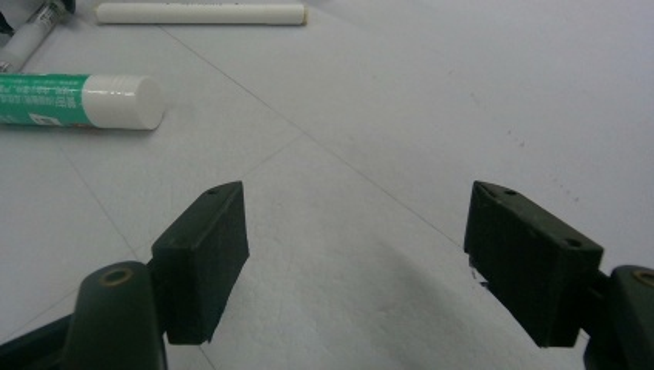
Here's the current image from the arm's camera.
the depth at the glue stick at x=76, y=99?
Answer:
About 15.1 centimetres.
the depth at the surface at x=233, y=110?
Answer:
About 17.9 centimetres.
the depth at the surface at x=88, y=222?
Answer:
About 13.7 centimetres.
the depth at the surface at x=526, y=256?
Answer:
About 7.5 centimetres.
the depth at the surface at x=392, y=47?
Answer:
About 21.5 centimetres.
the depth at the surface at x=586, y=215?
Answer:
About 14.1 centimetres.
